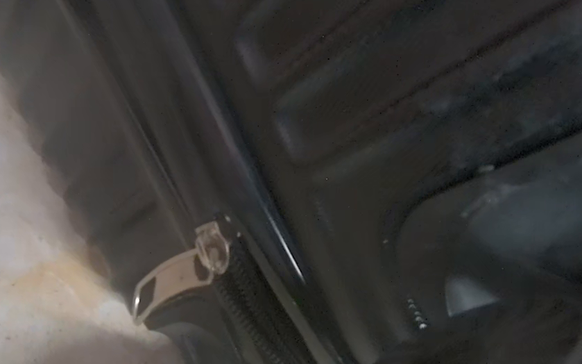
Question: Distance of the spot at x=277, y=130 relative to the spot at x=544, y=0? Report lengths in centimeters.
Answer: 5.6

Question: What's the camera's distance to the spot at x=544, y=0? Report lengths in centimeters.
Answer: 8.5

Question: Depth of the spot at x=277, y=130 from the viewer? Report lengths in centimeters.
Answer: 11.6

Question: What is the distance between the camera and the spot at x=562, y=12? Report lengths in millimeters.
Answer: 85

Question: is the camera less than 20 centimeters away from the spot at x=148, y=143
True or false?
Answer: True

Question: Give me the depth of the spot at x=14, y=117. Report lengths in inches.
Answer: 8.2

